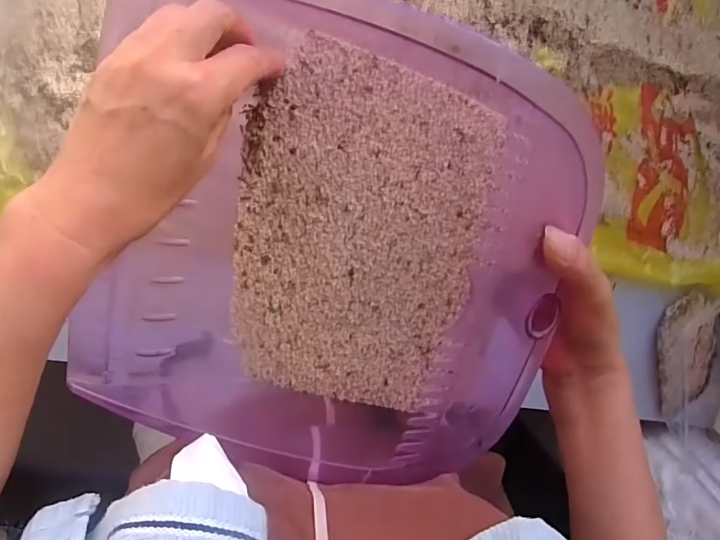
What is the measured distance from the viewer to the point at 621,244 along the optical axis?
1.917 ft

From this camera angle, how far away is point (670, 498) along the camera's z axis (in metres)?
0.591

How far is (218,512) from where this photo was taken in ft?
0.557

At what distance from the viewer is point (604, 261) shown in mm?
585

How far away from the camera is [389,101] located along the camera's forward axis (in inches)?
10.69

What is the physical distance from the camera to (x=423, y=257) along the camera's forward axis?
290 mm

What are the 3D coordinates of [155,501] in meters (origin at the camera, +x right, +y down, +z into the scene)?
(-0.074, 0.086, 0.169)

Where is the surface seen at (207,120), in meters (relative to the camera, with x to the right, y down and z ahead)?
(-0.057, -0.061, 0.194)

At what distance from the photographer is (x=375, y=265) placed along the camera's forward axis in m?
0.292

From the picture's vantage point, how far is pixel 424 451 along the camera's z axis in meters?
0.274

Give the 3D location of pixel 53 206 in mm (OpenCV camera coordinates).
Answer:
(-121, -31, 185)

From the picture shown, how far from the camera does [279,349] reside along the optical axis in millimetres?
310

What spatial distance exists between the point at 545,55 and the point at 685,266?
32.9 cm
